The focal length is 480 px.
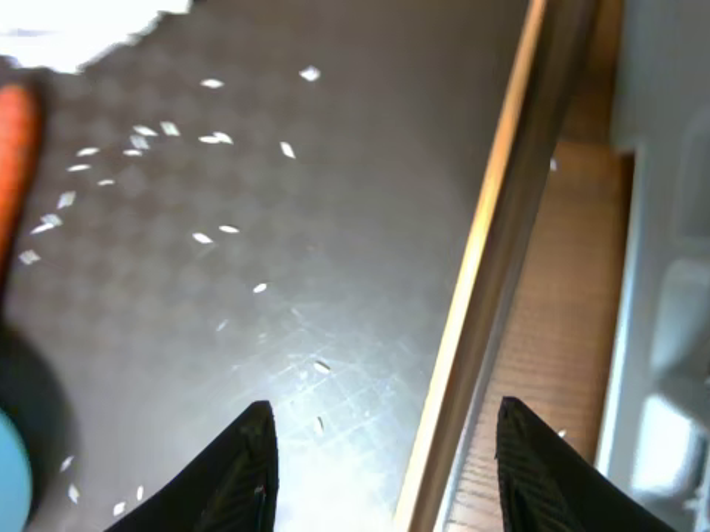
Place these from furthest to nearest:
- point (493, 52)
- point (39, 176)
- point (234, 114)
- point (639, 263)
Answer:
point (39, 176) → point (234, 114) → point (493, 52) → point (639, 263)

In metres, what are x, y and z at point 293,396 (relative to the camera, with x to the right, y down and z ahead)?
(-0.027, 0.058, 0.217)

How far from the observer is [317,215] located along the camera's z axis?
0.204 meters

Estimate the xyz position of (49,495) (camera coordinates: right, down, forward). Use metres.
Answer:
(-0.150, 0.114, 0.248)

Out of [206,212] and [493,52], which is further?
[206,212]

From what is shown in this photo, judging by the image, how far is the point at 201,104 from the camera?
0.682 ft

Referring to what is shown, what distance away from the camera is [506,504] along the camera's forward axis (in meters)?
0.068

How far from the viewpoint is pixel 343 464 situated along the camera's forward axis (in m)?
0.217

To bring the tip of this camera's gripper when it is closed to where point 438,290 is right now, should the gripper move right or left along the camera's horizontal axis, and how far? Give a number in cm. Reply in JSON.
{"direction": "right", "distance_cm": 2.8}

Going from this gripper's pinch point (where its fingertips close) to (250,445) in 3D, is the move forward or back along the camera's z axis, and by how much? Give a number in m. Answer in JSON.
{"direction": "back", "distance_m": 0.021}

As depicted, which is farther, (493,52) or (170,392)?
(170,392)

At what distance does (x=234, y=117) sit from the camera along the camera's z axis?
206 mm

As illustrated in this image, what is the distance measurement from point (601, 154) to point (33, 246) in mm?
252

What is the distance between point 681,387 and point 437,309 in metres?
0.094

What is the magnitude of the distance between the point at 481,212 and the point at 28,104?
19.8cm

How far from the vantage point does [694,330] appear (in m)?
0.128

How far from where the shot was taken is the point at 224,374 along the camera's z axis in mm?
222

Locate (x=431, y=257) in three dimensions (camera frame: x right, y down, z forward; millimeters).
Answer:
(32, -3, 198)

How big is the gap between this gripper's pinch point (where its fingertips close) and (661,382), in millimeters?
89

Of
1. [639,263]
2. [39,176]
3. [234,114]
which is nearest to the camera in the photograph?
[639,263]

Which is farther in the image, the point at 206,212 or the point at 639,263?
the point at 206,212

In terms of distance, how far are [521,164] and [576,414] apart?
4.24 inches

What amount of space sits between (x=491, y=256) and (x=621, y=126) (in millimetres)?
68

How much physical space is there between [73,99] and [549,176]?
8.14 inches

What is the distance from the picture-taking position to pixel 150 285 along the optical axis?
0.731ft

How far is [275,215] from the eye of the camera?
20.8 cm

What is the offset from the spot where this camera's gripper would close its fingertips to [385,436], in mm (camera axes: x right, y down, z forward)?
(7, 41, 117)
